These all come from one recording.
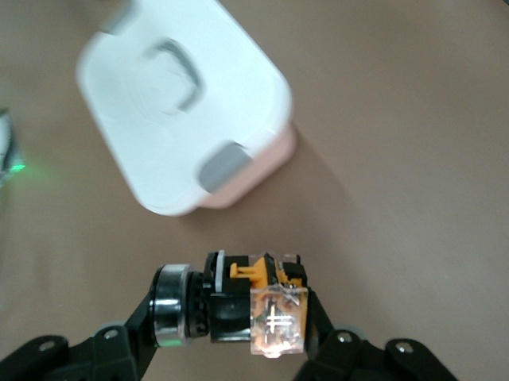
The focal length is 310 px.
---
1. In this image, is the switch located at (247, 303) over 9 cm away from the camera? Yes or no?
Yes
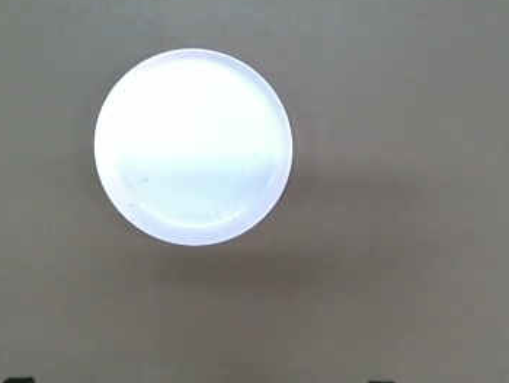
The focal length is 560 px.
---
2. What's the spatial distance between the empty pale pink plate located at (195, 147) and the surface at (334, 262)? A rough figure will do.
18 cm
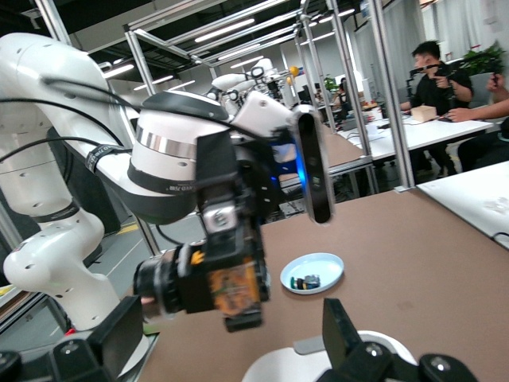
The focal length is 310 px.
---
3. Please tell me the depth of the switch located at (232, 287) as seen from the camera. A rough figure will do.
22 cm
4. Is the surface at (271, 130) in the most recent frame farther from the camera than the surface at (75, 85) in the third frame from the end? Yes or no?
No
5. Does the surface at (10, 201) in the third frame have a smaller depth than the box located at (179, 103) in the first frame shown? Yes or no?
No
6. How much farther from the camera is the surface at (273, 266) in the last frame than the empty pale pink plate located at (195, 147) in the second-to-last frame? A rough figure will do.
47 cm
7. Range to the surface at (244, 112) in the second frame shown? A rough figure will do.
54 cm
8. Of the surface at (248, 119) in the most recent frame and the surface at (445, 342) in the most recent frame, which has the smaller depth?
The surface at (248, 119) in the most recent frame
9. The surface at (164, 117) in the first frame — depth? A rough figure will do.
41 cm
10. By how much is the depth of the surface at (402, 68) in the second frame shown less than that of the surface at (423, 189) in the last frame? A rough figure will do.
68 cm
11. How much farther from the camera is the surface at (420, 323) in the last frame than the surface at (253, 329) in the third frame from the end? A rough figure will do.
49 cm
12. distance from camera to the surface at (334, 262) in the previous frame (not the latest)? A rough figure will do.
57 cm
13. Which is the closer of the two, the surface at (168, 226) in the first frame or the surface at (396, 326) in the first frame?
The surface at (396, 326) in the first frame
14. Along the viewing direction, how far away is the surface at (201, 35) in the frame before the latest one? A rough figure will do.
52 cm
